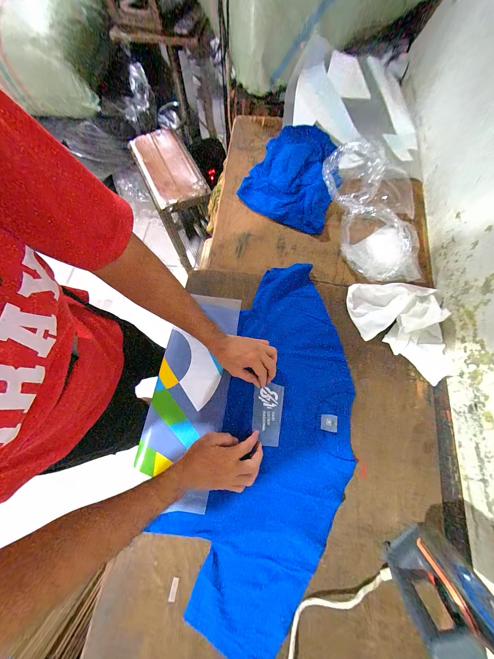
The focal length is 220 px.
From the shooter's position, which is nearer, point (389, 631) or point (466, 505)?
point (389, 631)

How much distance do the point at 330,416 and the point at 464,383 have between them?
300 mm

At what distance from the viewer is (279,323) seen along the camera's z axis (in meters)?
0.525

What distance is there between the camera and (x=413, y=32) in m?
0.747

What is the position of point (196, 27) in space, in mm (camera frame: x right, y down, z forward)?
(-223, -1319, 958)

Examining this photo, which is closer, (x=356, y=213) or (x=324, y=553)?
(x=324, y=553)

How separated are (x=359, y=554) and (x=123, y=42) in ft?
6.451

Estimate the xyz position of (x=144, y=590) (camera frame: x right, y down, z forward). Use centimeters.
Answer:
(-17.8, 45.1, 37.9)

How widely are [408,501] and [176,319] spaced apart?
0.572 meters

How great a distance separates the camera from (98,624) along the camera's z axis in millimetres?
359

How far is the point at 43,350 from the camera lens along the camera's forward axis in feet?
0.851

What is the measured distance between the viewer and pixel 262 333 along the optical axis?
1.705ft

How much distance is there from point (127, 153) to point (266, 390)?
1.468m

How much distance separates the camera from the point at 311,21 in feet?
1.666

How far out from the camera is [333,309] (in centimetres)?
54.6

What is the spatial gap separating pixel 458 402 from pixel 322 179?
633 mm

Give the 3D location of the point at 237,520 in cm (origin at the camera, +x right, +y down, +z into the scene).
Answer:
(-1.7, 35.3, 40.6)

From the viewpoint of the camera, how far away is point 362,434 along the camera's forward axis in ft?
1.538

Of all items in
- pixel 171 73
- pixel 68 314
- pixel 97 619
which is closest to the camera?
pixel 68 314

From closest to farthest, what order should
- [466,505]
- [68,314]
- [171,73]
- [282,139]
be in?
[68,314]
[466,505]
[282,139]
[171,73]

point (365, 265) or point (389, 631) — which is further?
point (365, 265)

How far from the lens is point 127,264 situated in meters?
0.321

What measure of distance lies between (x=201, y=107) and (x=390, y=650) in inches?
94.91
